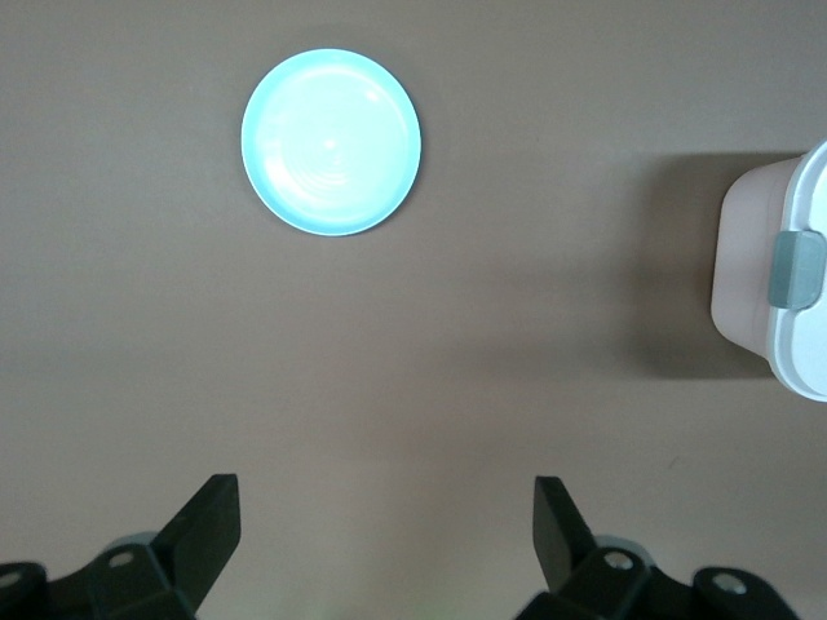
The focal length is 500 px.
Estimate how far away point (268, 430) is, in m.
0.590
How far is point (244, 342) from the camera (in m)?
0.570
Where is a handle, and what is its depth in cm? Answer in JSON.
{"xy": [797, 270], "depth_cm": 41.0}
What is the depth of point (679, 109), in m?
0.534
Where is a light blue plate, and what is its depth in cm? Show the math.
Location: (331, 142)
Endpoints: (331, 49), (331, 235)
Apparent size = 235 − 49 = 186 px
Physical size ≈ 18.6 cm
Distance from the camera = focal length × physical size ÷ apparent size = 500 × 18.6 ÷ 186 = 50.0 cm
